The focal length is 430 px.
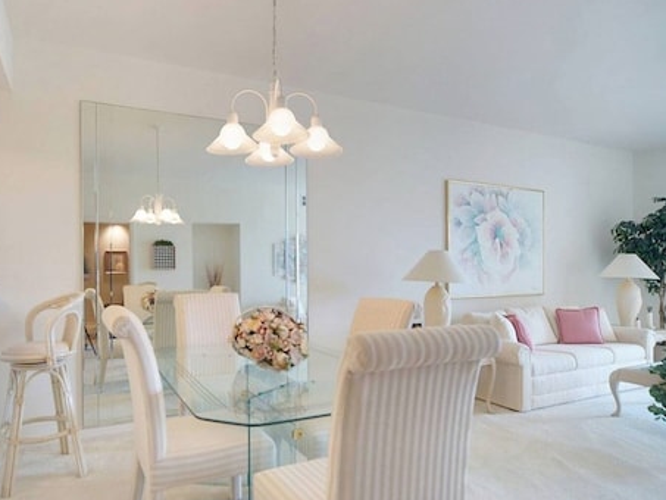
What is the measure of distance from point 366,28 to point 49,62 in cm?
217

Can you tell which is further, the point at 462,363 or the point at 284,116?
the point at 284,116

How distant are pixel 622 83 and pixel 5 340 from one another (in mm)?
5300

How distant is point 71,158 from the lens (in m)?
2.87

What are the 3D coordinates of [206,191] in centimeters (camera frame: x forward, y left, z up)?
(339, 103, 47)

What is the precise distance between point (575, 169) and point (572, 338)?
2360 mm

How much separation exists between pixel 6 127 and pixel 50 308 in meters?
1.25

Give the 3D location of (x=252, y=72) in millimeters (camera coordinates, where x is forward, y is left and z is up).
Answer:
(3475, 667, 1422)

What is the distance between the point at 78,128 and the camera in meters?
2.90

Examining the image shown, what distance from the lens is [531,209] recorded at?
17.8 feet

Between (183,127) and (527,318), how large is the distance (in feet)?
12.5

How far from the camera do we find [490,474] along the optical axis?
2.57 m

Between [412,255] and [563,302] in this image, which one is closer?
[412,255]

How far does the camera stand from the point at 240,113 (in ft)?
11.8

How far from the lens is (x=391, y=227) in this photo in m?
4.36

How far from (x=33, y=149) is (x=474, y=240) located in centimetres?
425

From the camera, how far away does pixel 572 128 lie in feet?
17.6

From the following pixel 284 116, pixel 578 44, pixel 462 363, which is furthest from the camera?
pixel 578 44

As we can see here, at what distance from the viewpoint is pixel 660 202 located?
609 centimetres

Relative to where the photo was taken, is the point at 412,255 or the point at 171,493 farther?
the point at 412,255

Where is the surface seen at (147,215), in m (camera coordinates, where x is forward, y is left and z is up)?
(3.13, 1.41, 0.26)

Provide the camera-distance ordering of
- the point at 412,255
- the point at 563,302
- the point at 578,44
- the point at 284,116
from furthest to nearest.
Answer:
the point at 563,302 > the point at 412,255 > the point at 578,44 > the point at 284,116

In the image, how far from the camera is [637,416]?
3701mm
